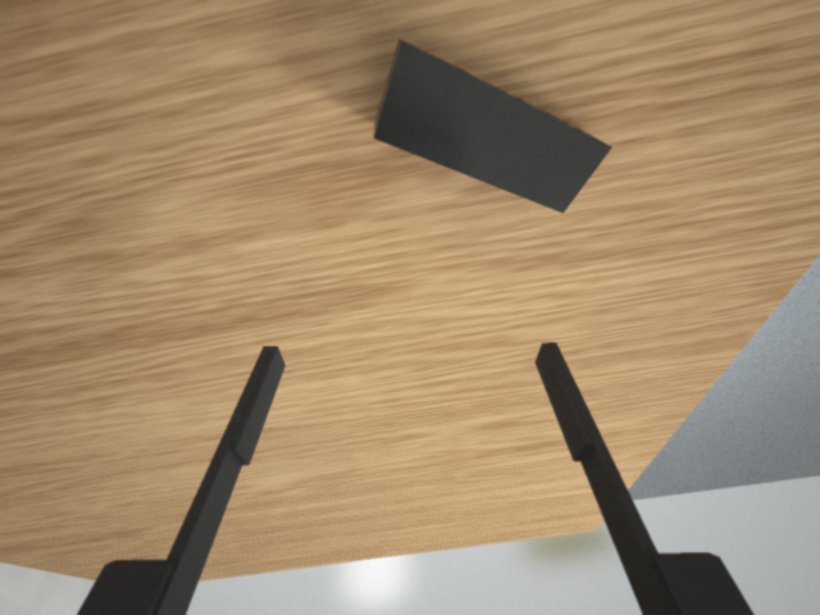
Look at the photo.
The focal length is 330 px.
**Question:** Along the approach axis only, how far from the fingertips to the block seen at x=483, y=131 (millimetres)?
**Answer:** 73 mm

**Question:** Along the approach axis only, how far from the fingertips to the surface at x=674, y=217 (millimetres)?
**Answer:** 106 mm

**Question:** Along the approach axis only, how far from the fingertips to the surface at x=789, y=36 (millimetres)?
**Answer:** 104 mm

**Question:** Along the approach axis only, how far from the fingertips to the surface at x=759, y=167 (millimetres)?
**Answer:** 107 mm

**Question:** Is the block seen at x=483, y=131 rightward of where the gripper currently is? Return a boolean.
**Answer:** true

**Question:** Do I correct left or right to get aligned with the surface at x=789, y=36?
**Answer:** right

